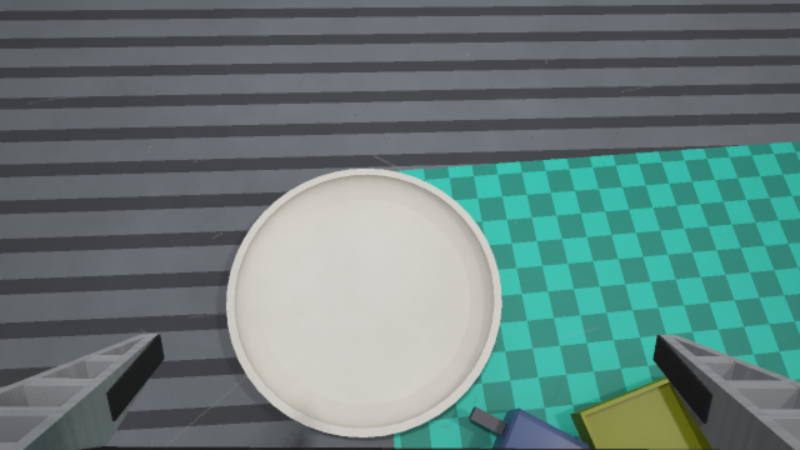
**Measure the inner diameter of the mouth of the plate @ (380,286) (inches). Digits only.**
5.3

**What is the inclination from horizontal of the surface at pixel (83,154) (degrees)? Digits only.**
0

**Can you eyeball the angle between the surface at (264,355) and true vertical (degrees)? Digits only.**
63

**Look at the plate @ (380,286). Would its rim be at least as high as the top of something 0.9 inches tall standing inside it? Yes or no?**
No.

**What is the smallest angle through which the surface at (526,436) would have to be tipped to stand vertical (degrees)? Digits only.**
90

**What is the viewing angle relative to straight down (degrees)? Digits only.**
22

